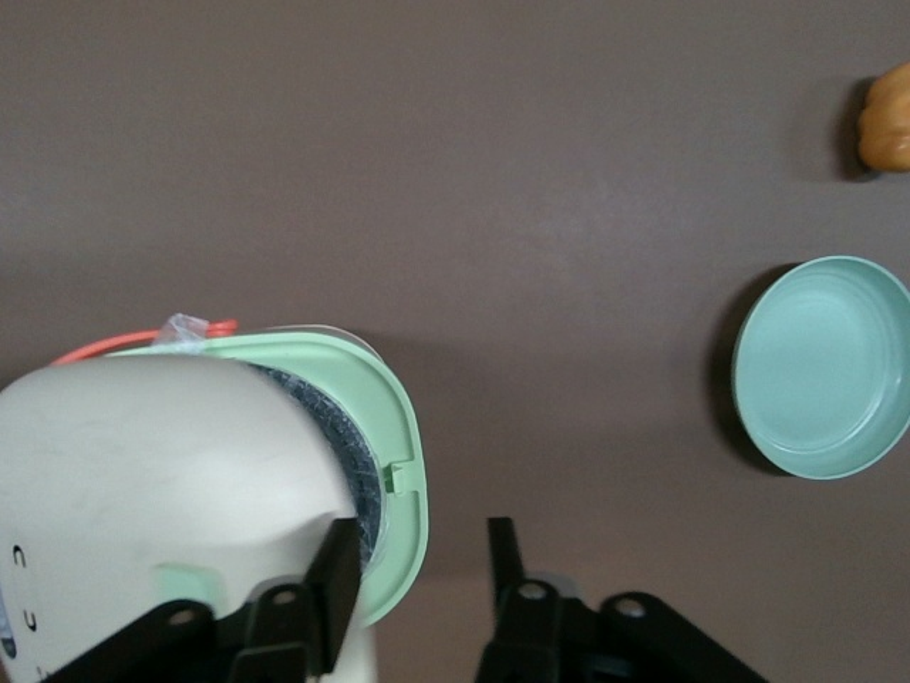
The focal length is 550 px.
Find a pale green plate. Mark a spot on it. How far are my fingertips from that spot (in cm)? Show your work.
Where the fingertips would meet: at (427, 531), depth ≈ 15.5 cm
Pale green plate: at (822, 347), depth ≈ 49.4 cm
Ahead = object depth - fingertip depth = 49.4 - 15.5 = 33.9 cm
Right of the fingertips ≈ 33.8 cm
Down from the fingertips ≈ -4.8 cm
Distance = √(ahead² + right² + down²) = √(33.9² + 33.8² + (-4.8)²) = 48.1 cm
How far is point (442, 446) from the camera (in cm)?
44.6
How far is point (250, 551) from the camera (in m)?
0.146
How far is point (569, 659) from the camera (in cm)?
9.5
